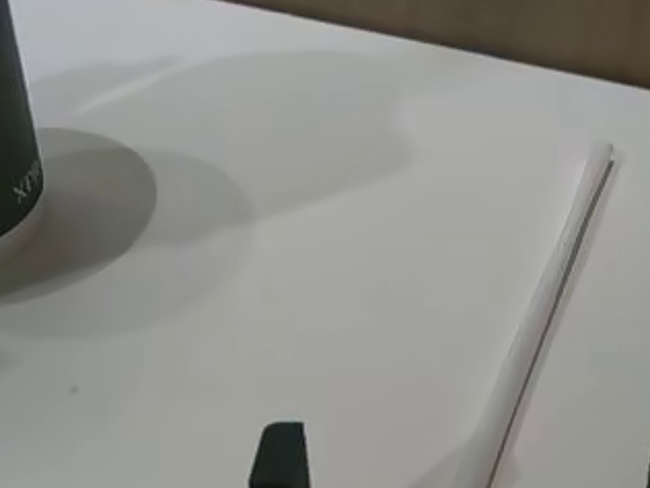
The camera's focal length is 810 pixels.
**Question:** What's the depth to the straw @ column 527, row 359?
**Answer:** 242 mm

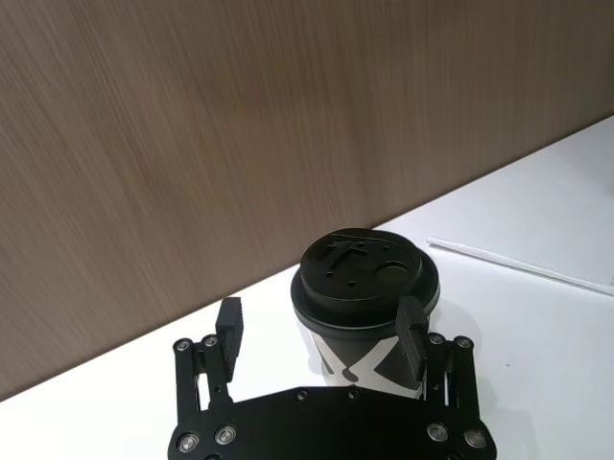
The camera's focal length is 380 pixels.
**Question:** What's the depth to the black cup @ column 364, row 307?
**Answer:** 194 mm

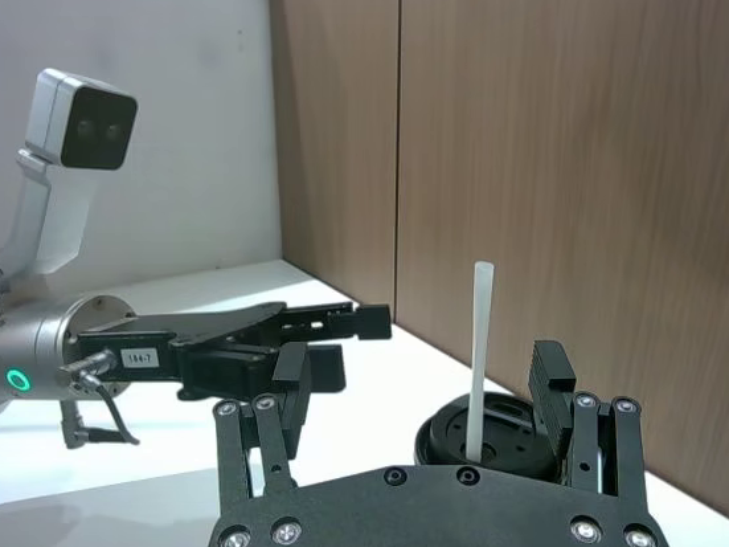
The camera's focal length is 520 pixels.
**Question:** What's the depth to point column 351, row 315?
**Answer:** 285 mm

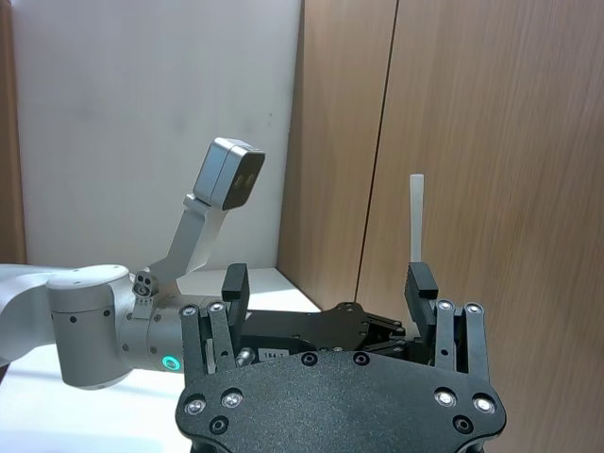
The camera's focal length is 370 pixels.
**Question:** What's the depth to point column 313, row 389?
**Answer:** 109 mm

